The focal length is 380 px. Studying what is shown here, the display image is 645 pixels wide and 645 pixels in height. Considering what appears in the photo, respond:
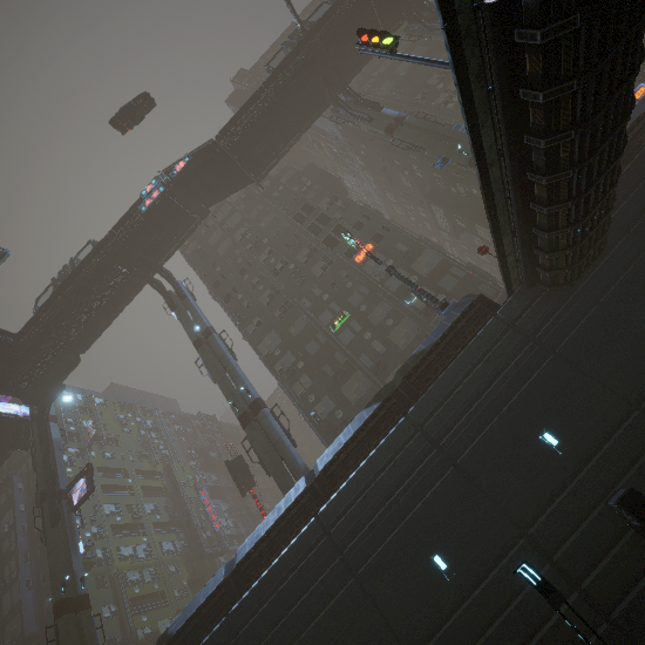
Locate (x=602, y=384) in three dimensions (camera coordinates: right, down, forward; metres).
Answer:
(10.60, 2.30, 13.81)

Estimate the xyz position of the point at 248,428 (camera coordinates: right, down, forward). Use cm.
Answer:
(-501, 717, 2634)

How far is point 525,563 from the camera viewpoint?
8.99m

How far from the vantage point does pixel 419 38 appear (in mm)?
34151

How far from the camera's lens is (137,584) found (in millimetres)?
45160

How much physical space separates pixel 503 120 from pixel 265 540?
1956 cm

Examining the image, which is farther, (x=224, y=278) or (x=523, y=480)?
(x=224, y=278)

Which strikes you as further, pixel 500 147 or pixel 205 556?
pixel 205 556

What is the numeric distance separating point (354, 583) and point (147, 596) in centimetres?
4198

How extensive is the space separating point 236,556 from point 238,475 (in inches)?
510

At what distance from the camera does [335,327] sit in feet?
106

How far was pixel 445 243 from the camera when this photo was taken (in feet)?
166

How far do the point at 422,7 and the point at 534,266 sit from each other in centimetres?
3282

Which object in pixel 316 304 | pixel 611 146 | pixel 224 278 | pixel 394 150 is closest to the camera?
pixel 611 146

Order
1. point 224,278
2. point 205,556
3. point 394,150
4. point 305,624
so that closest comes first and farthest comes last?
point 305,624
point 394,150
point 224,278
point 205,556

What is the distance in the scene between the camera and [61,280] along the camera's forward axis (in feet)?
117

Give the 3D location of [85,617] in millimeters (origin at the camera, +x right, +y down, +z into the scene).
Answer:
(-16058, 19963, 27394)

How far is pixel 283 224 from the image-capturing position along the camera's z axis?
44.0m

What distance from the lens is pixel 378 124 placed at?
31667mm

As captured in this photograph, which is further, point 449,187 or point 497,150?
point 449,187

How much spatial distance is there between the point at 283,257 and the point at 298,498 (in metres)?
26.3

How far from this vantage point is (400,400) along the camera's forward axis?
57.7ft

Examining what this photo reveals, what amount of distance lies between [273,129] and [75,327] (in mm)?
25641
